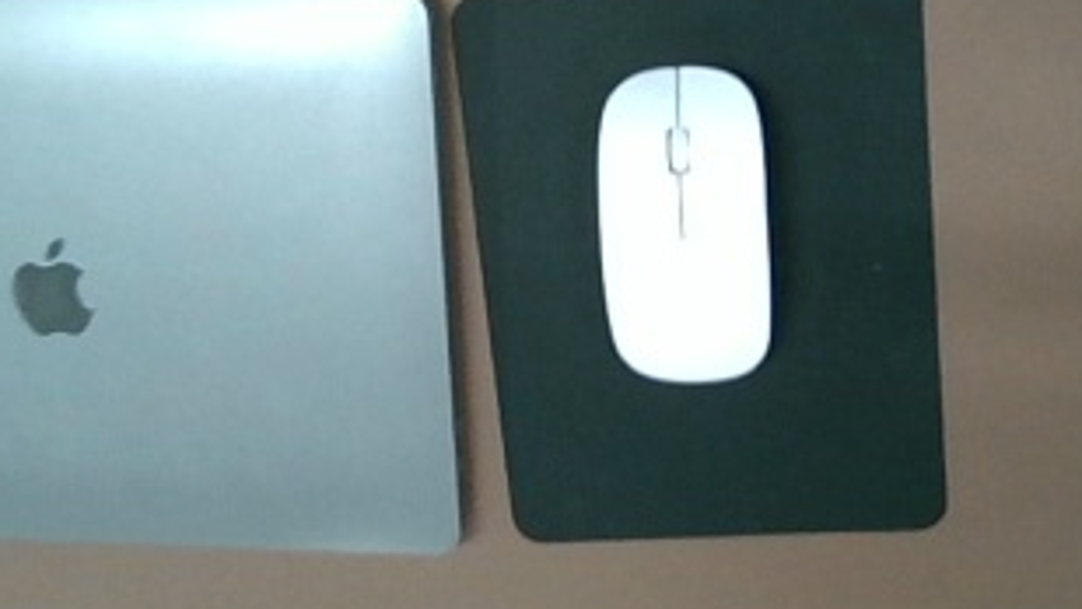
the mouse width (real)	5.8 cm
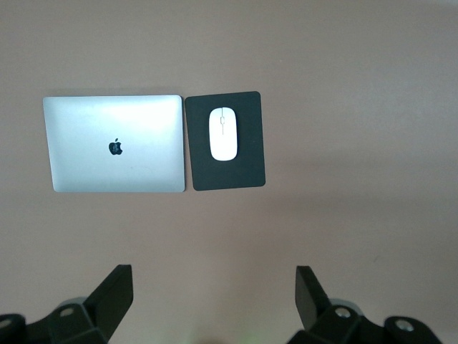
the white mouse width (real)	5.7 cm
